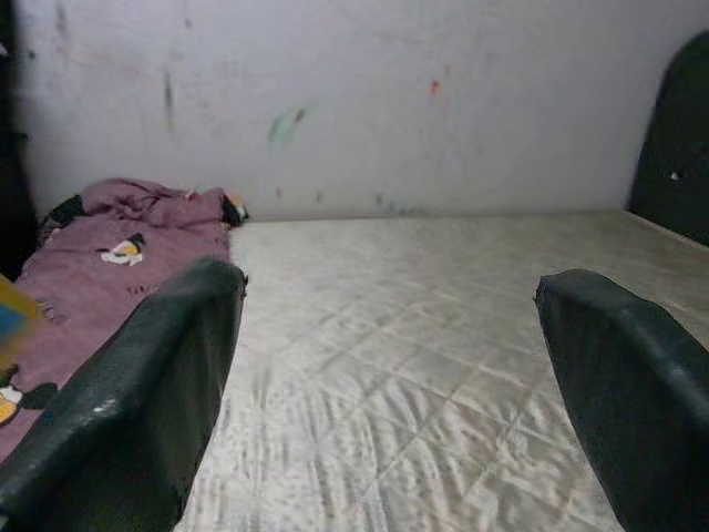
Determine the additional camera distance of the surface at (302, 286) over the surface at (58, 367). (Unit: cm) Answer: 29.7
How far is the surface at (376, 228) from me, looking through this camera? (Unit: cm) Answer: 131.6
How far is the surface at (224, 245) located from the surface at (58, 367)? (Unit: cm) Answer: 48.5
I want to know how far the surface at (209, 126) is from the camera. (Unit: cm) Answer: 123.8
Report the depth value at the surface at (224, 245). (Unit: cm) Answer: 111.2
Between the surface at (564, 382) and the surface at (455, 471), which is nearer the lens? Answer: surface at (564, 382)
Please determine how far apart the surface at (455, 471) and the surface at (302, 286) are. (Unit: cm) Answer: 53.3
